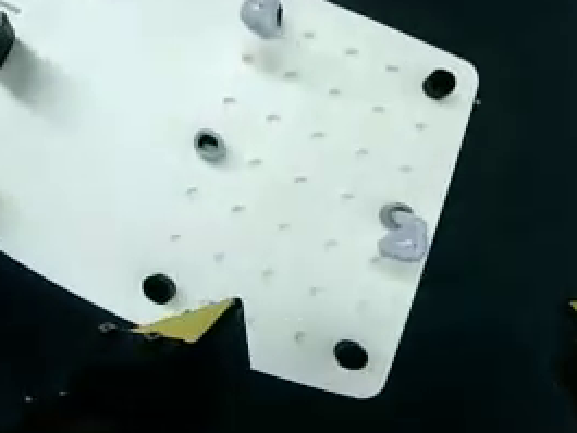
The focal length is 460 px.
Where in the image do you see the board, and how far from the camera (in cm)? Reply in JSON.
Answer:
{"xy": [136, 57], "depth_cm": 18.5}

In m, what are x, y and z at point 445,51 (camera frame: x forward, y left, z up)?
(0.198, -0.073, 0.078)

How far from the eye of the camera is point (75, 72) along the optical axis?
184mm

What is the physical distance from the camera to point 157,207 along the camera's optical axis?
0.18m

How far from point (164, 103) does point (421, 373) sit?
162 millimetres

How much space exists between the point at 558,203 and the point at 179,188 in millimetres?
178

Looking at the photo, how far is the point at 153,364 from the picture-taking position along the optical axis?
0.07 meters

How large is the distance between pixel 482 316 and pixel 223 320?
0.465 feet

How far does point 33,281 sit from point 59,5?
12.5 cm

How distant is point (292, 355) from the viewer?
186 mm

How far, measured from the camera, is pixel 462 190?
19.7 cm

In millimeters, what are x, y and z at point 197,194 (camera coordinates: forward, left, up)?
(186, 38, 8)

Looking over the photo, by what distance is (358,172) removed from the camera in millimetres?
188

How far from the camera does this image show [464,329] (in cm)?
19.7

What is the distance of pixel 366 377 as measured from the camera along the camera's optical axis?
18.7cm

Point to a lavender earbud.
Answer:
(399, 229)
